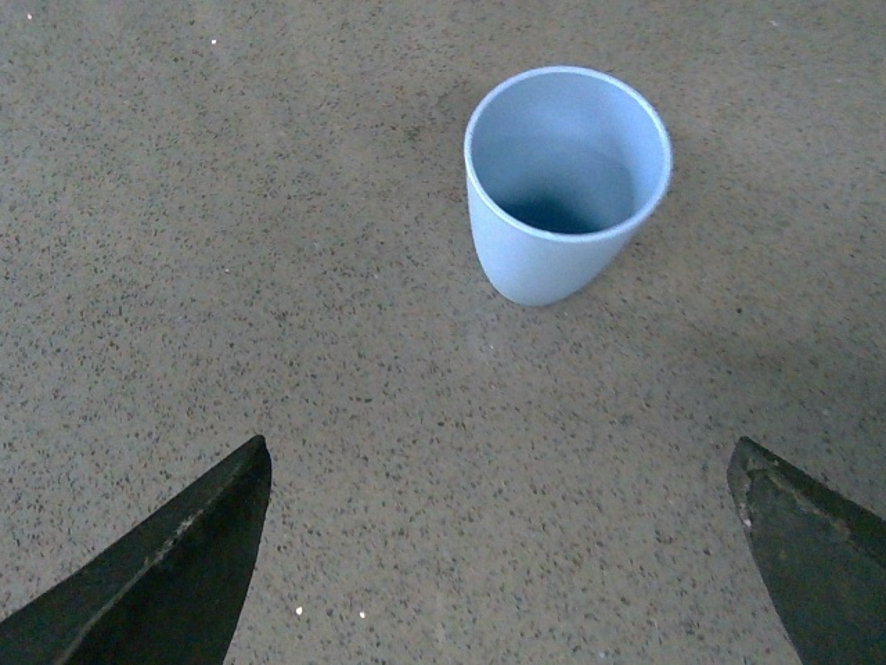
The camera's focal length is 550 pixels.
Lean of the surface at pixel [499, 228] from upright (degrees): 5
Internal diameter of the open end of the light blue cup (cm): 7.5
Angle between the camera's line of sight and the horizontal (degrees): 70
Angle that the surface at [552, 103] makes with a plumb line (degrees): 6
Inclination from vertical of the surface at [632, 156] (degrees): 6
